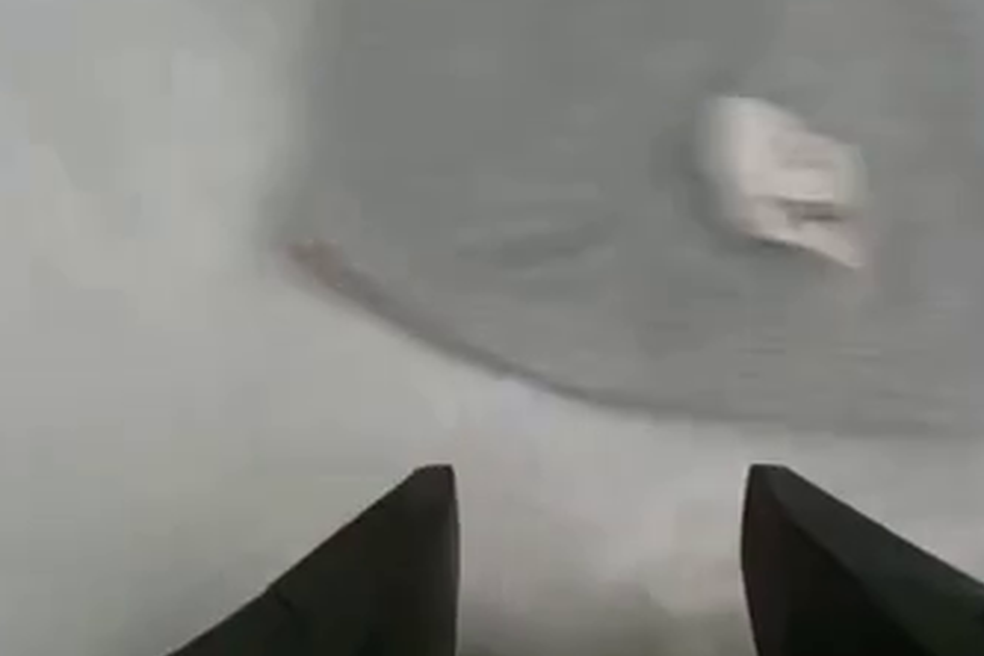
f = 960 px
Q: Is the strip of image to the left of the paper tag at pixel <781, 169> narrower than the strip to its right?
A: no
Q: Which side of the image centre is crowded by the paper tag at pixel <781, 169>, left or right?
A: right
